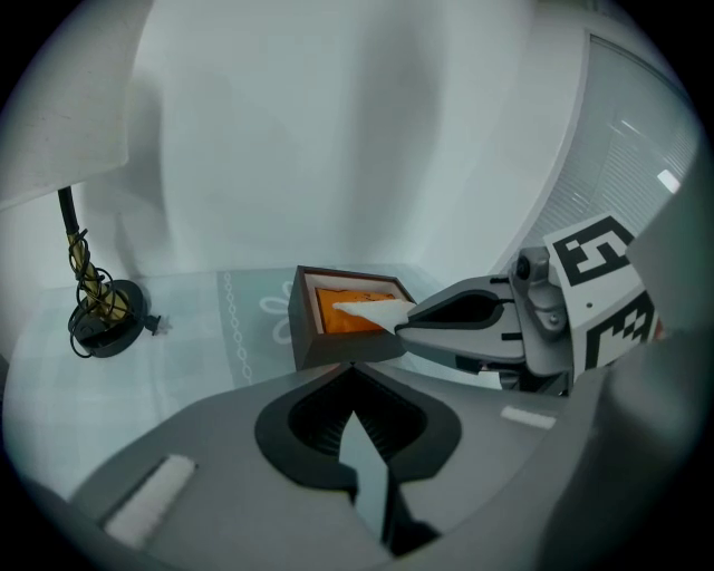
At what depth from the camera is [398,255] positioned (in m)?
0.642

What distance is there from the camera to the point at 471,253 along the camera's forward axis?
1.955 ft

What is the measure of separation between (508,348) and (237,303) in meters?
0.339

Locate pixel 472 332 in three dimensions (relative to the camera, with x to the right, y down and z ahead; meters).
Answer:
(0.084, 0.035, 0.105)

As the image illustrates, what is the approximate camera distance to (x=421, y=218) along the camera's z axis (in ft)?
1.839

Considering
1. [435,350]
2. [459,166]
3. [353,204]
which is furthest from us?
[459,166]

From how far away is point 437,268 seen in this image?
0.709 metres

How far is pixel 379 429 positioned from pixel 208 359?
8.78 inches

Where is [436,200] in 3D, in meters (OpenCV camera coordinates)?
(0.291, -0.309, 0.541)

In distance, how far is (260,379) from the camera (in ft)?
0.596

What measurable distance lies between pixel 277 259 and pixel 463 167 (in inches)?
28.03

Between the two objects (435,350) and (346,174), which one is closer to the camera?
(435,350)

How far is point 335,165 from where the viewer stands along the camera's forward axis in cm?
28.5

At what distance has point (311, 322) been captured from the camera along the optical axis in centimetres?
17.3

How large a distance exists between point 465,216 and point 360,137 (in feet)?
1.769

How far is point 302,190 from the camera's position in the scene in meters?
0.283

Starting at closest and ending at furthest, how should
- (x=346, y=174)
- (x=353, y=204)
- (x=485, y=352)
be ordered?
(x=485, y=352), (x=346, y=174), (x=353, y=204)

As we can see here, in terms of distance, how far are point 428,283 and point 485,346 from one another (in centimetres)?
60.6

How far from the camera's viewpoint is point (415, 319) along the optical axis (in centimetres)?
14.3

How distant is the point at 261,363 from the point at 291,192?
285 millimetres

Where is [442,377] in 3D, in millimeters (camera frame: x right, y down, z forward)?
(180, 195, 305)

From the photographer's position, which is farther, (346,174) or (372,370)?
(346,174)

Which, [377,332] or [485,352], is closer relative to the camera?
[485,352]
